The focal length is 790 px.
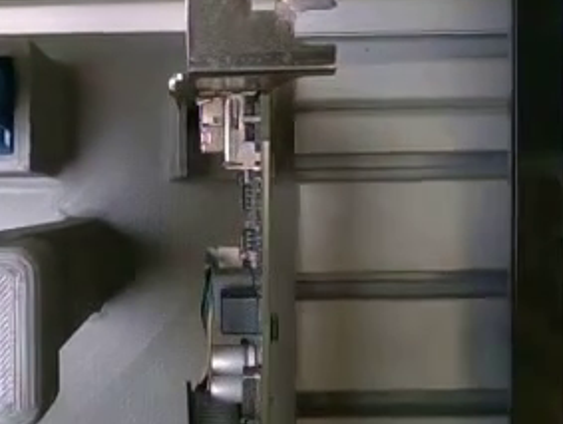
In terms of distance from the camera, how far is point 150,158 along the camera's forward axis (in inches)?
9.55

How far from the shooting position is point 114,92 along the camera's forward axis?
0.241 m

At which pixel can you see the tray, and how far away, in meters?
(108, 383), 0.242 meters

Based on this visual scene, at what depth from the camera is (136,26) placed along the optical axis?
0.805 feet

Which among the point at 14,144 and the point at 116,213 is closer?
the point at 14,144

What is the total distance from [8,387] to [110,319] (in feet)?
0.457

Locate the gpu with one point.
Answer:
[251,223]

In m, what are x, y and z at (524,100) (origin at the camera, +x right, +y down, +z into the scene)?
(0.071, -0.033, 0.245)

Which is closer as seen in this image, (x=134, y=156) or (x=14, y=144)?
(x=14, y=144)

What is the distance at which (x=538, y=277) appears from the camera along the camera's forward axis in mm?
246

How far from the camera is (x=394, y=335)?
0.256 metres

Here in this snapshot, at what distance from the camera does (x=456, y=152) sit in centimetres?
25.6

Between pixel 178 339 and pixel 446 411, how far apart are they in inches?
3.45

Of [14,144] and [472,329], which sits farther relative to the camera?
[472,329]

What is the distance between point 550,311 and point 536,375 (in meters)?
0.020

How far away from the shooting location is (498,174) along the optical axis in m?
0.257

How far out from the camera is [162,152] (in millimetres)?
243

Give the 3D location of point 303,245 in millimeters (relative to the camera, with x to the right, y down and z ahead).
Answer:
(6, 11, 253)
